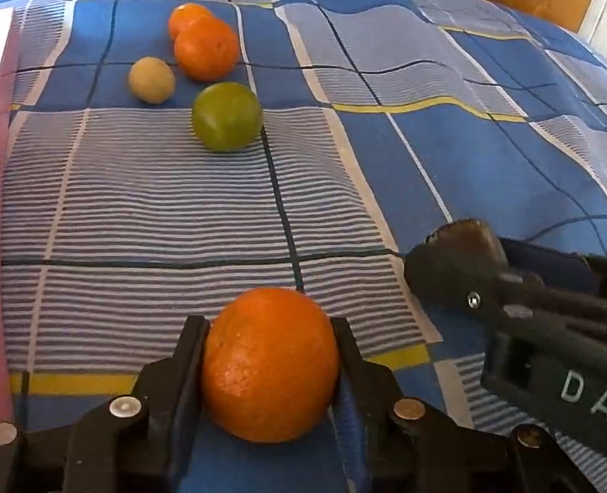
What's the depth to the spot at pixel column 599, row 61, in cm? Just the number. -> 46.7
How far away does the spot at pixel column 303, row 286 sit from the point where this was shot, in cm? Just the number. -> 14.9
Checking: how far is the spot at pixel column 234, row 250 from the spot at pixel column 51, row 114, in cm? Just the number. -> 13.4
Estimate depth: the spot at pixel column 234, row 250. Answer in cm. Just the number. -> 15.4
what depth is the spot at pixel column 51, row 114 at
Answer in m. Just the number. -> 0.186
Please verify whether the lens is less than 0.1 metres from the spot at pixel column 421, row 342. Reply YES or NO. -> NO
